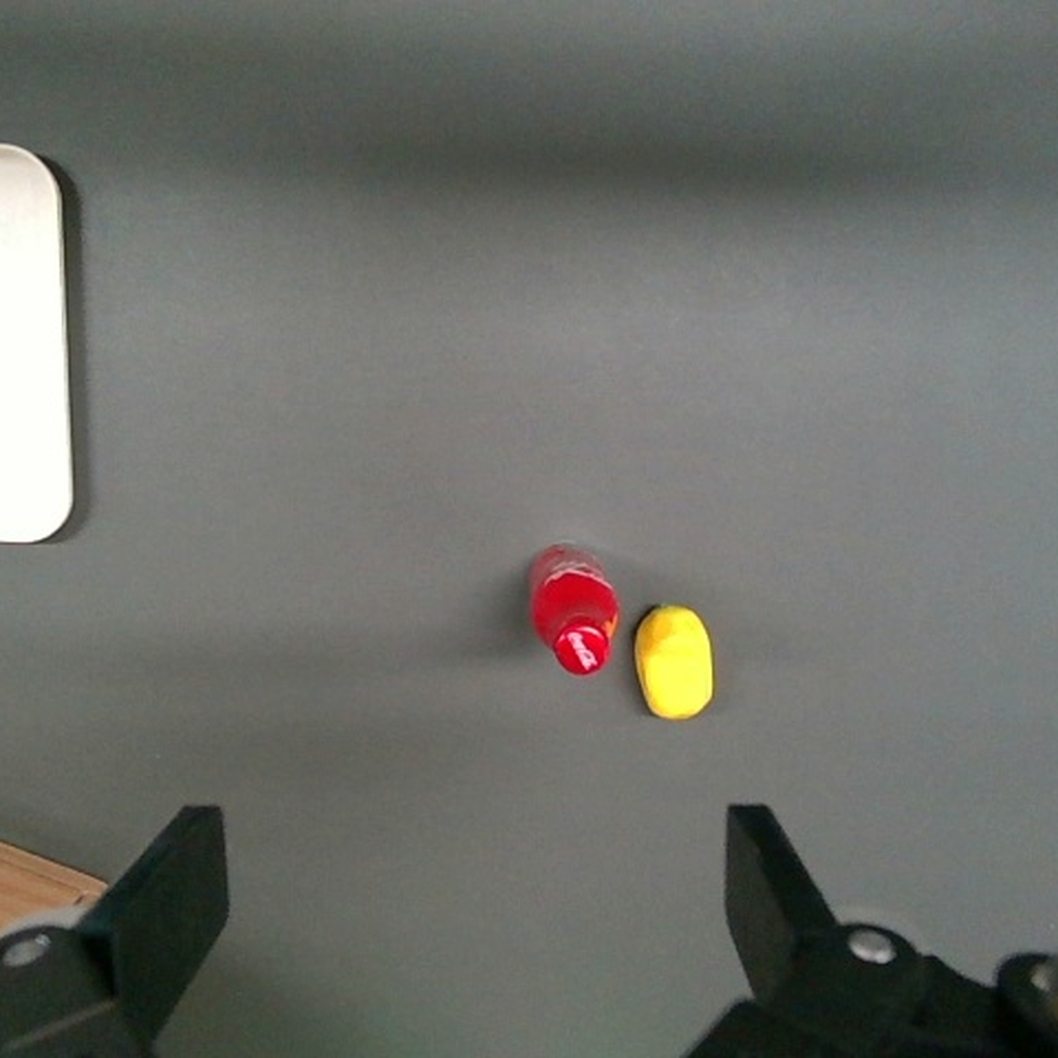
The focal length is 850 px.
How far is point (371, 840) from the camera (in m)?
0.633
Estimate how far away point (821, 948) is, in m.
0.097
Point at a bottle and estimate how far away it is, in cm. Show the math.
Pixel: (569, 594)
Opposite edges: (531, 612), (617, 607)
Size in the image = √((617 - 531)² + (612 - 607)²) = 86 px
True size ≈ 4.8 cm
Depth = focal length × true size / size in the image = 850 × 4.8 / 86 = 47.4 cm
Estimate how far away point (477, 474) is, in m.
0.596
